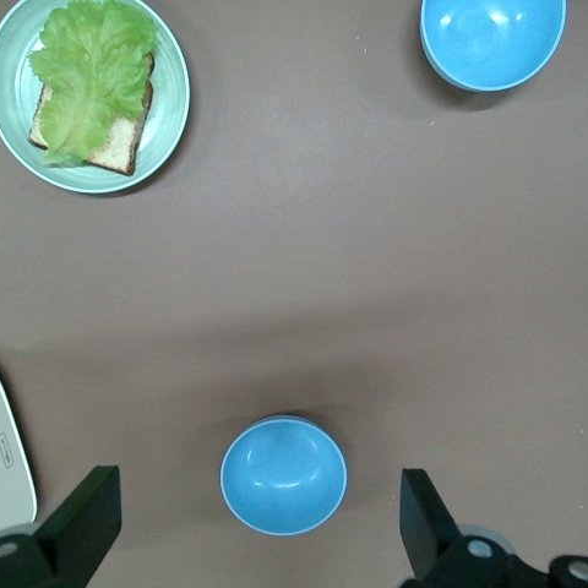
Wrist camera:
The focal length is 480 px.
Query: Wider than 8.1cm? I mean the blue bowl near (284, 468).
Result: yes
